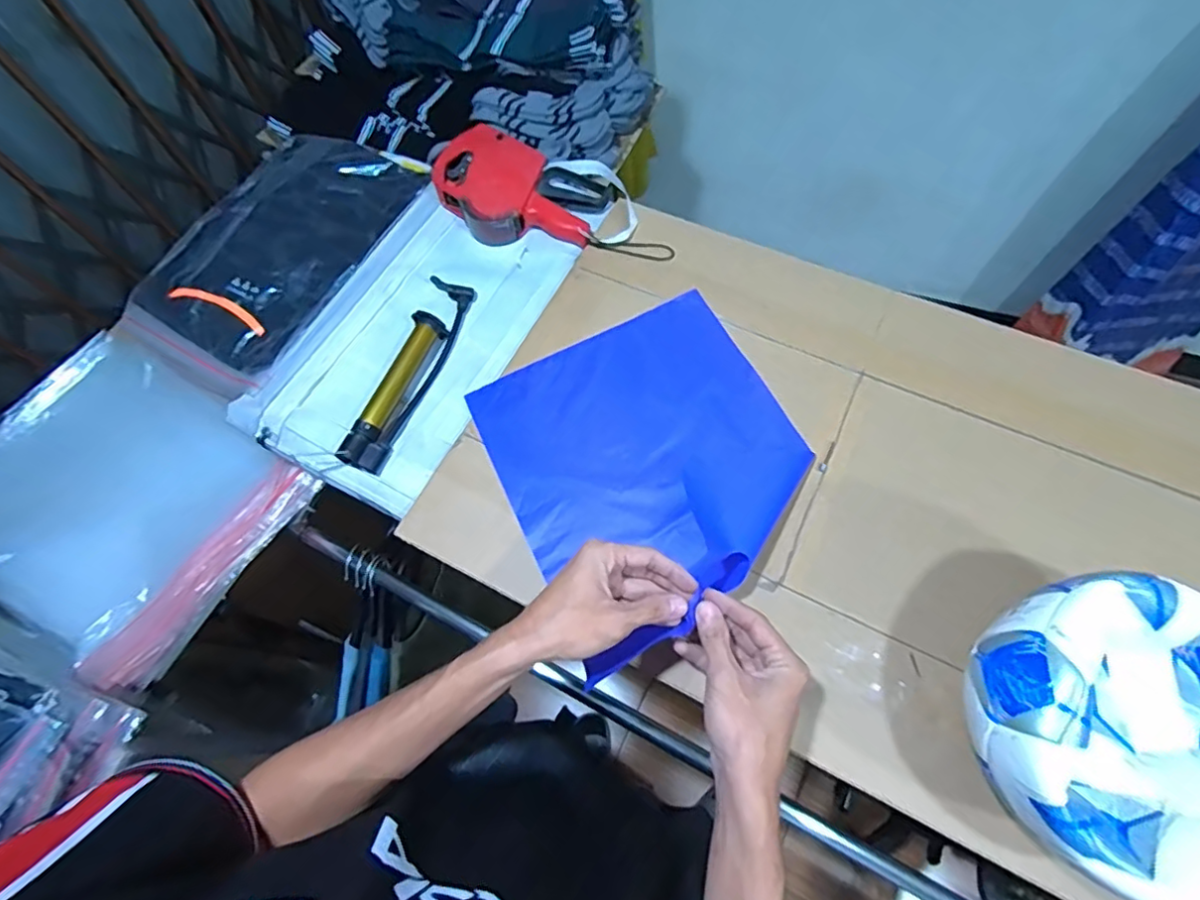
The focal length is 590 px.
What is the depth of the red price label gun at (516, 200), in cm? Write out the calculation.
Edge pixels: (433, 162), (591, 244)
Actual size ≈ 23.0 cm
Size in the image = √((591 − 433)² + (244 − 162)²) = 178 px
Distance from the camera = focal length × actual size / size in the image = 590 × 23.0 / 178 = 76.2 cm
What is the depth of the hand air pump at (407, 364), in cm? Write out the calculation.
Edge pixels: (458, 285), (357, 468)
Actual size ≈ 23.8 cm
Size in the image = √((458 − 357)² + (468 − 285)²) = 209 px
Distance from the camera = focal length × actual size / size in the image = 590 × 23.8 / 209 = 67.2 cm
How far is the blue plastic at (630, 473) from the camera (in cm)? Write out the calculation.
Edge pixels: (554, 351), (686, 635)
Actual size ≈ 31.3 cm
Size in the image = √((686 − 554)² + (635 − 351)²) = 313 px
Distance from the camera = focal length × actual size / size in the image = 590 × 31.3 / 313 = 59.0 cm
